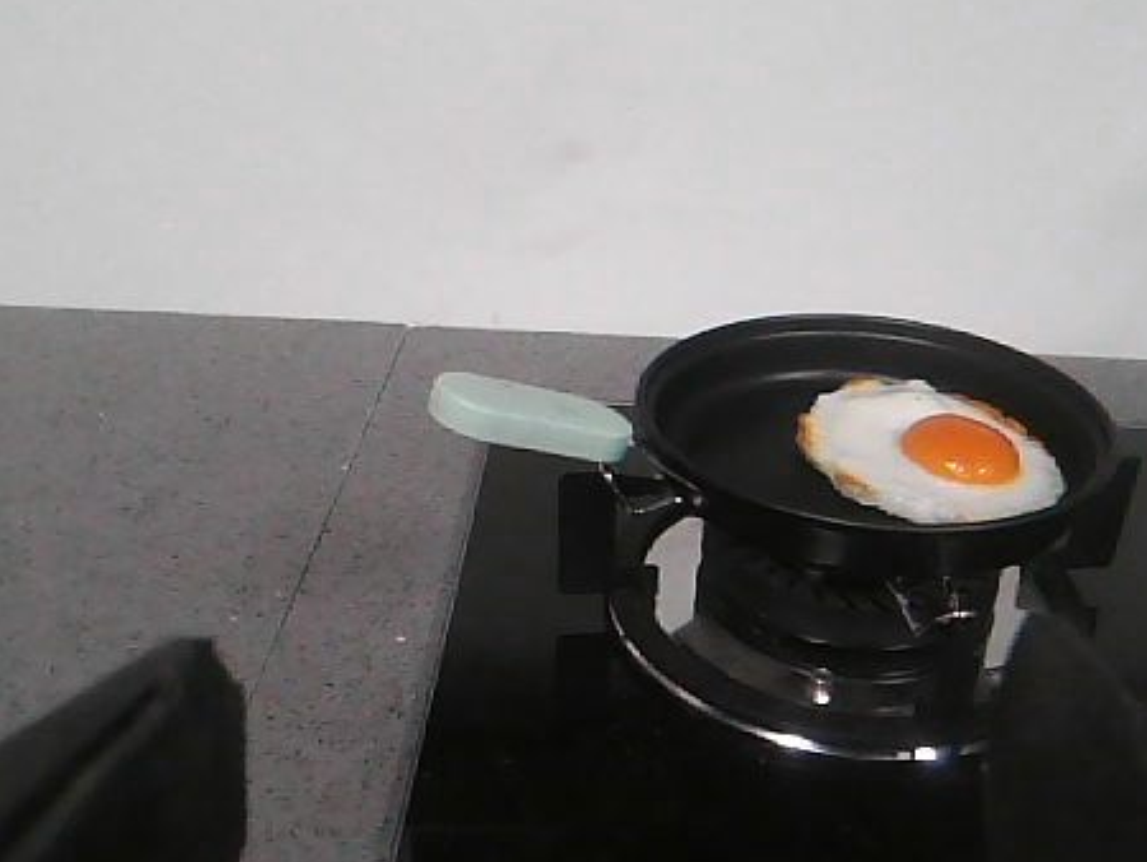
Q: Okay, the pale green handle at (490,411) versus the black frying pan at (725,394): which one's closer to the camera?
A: Closer: the pale green handle
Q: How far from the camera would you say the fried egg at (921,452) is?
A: 43.3 cm.
